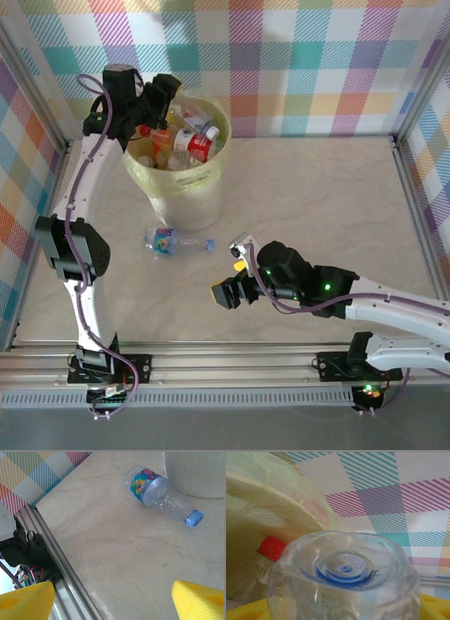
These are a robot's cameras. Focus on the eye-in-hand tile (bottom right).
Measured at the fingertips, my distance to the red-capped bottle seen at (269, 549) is ten centimetres.
